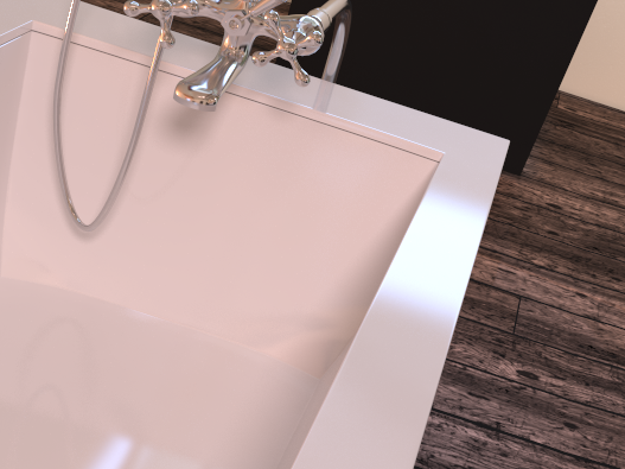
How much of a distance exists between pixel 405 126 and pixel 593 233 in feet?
5.66

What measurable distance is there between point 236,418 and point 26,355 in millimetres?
307

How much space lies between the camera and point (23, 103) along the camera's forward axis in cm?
163

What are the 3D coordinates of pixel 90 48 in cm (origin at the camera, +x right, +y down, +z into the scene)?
(-32, -27, 160)

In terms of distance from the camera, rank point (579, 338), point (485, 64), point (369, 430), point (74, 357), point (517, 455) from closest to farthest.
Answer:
1. point (369, 430)
2. point (74, 357)
3. point (517, 455)
4. point (579, 338)
5. point (485, 64)

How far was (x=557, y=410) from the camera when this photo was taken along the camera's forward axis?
2.24 meters

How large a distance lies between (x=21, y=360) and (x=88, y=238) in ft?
0.81

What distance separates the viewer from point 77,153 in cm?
163

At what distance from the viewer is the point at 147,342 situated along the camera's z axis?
1592 mm

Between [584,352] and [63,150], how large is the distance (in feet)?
4.58

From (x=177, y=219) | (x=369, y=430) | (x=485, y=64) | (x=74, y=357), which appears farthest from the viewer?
(x=485, y=64)

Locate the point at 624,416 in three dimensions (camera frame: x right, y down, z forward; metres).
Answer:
(0.70, 0.40, 2.28)

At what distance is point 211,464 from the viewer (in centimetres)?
138

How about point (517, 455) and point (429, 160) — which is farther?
point (517, 455)

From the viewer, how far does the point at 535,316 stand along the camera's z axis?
2591mm

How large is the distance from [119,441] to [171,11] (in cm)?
55

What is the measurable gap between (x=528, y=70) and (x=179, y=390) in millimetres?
2073

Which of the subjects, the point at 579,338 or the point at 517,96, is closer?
the point at 579,338

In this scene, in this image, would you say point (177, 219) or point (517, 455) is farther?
point (517, 455)

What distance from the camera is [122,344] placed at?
5.16 feet

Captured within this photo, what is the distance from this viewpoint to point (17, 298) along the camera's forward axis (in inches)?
63.7

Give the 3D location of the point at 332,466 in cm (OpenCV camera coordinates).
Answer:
(2, 19, 85)

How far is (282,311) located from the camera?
1.63 m
